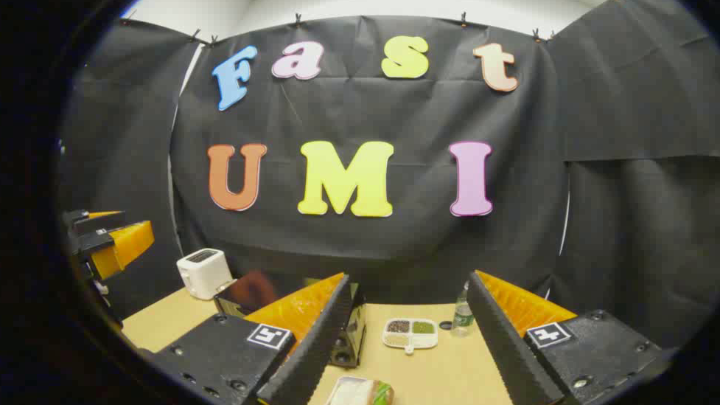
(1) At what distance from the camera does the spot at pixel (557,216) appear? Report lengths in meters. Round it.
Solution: approximately 0.71 m
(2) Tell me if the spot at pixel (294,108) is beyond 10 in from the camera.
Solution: yes
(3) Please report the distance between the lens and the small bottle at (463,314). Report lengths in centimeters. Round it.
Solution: approximately 53 cm
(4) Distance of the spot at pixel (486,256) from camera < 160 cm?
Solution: yes
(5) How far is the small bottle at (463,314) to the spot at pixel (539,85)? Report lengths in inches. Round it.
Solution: approximately 41 in
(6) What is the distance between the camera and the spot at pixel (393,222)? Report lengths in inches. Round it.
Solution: approximately 33 in
